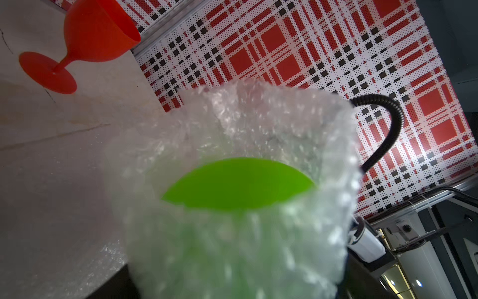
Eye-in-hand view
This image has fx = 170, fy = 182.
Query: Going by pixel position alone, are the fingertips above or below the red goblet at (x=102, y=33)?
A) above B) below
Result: B)
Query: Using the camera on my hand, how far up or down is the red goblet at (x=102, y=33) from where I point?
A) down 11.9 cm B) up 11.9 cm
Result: B)
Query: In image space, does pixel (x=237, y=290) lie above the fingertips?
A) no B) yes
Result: A)
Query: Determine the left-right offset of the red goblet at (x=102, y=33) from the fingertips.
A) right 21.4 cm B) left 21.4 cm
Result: B)
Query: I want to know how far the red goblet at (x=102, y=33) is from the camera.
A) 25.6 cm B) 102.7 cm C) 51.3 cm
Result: A)
